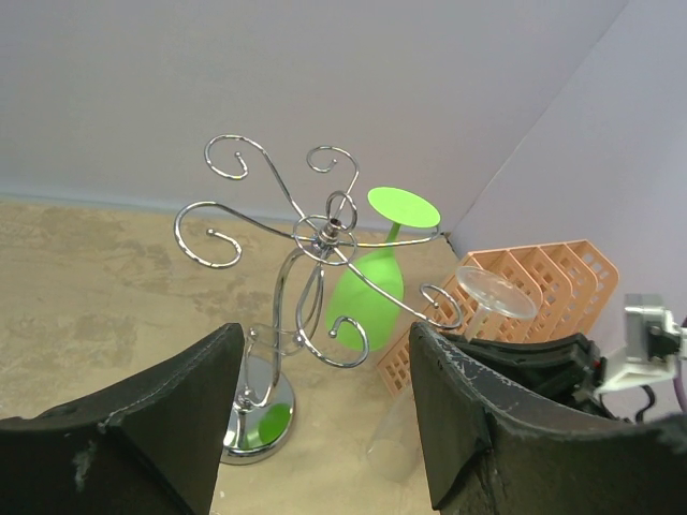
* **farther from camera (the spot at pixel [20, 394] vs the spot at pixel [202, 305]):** The spot at pixel [202, 305]
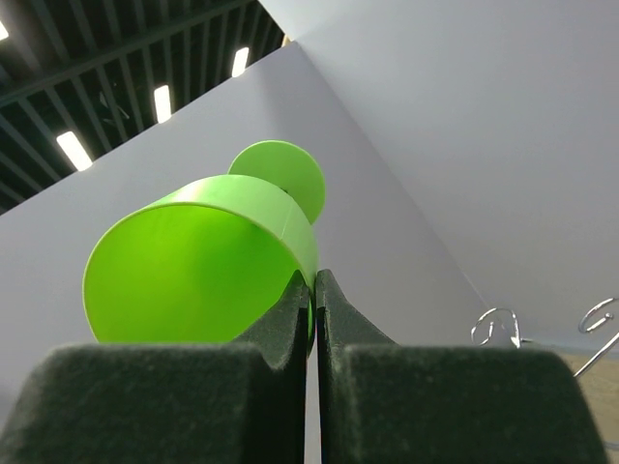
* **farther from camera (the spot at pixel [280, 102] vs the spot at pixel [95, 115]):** The spot at pixel [95, 115]
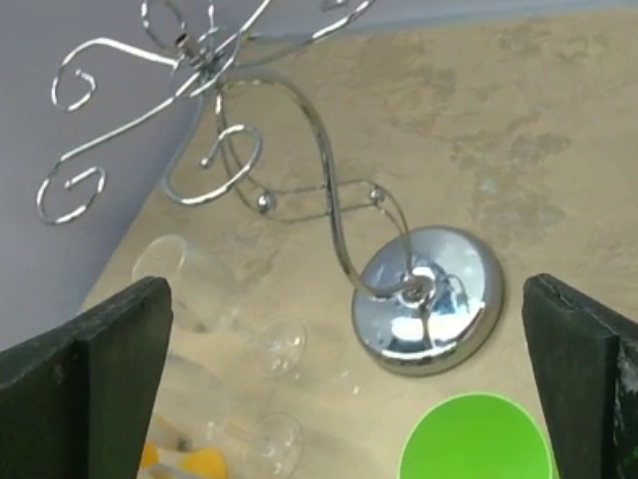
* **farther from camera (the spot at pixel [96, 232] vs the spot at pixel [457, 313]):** The spot at pixel [96, 232]
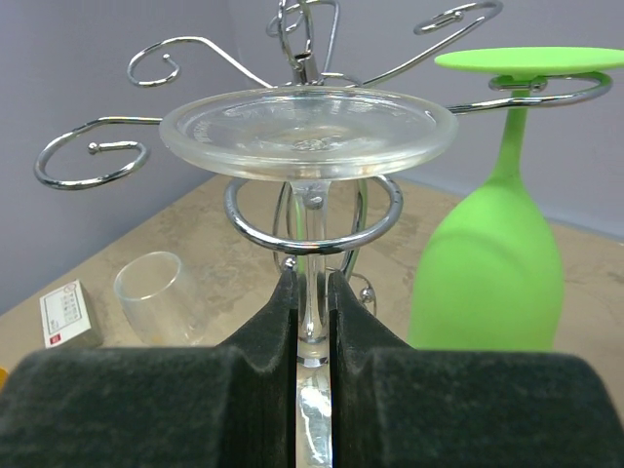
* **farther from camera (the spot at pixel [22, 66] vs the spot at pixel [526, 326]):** The spot at pixel [22, 66]
